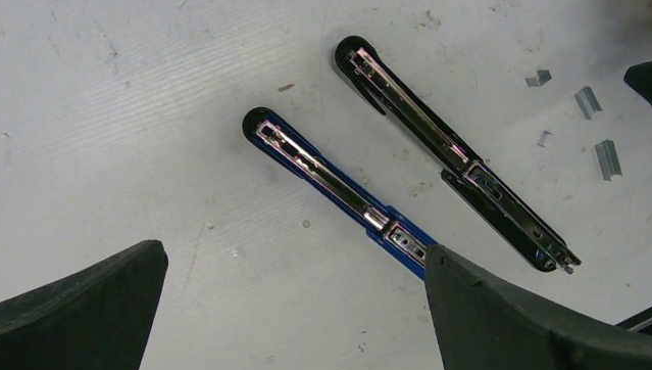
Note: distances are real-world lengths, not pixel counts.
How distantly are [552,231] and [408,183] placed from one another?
0.140m

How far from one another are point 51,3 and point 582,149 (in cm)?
44.3

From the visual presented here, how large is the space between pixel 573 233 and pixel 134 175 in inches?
15.56

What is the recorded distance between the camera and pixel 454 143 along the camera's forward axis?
0.353 metres

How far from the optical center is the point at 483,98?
14.82 inches

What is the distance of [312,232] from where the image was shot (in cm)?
36.8

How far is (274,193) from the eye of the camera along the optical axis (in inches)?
13.97

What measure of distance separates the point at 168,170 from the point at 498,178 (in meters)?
0.268

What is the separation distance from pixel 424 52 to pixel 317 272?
0.200 metres

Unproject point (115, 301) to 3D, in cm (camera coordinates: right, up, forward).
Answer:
(-5.3, -2.9, 10.9)

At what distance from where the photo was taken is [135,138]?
32.4cm

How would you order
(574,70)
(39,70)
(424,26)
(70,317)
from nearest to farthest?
(70,317)
(39,70)
(424,26)
(574,70)

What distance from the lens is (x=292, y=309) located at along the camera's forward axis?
378mm

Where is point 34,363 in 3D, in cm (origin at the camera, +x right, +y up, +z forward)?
(-5.3, -3.2, 7.6)

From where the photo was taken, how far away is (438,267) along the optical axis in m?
0.135

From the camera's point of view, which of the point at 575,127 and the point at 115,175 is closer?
the point at 115,175

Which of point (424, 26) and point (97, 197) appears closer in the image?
point (97, 197)

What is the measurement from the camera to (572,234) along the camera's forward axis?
0.423 meters

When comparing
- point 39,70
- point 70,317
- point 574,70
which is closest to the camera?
point 70,317

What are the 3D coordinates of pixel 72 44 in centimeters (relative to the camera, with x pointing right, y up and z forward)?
(-17.7, 9.8, 30.3)

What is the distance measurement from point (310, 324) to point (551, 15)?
0.330 metres

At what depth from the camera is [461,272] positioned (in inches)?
4.53

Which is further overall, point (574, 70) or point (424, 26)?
point (574, 70)
